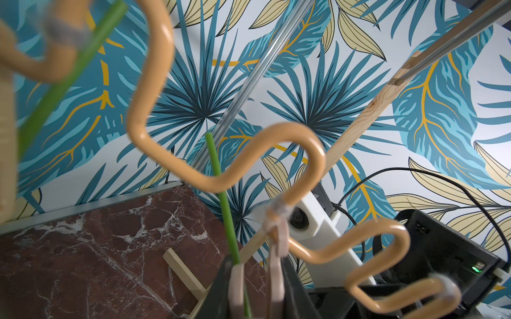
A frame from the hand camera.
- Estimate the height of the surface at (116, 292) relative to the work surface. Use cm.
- Around 0.0 cm
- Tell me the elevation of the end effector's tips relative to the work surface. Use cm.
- Around 33.9 cm
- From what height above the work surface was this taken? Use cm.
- Around 39.8 cm
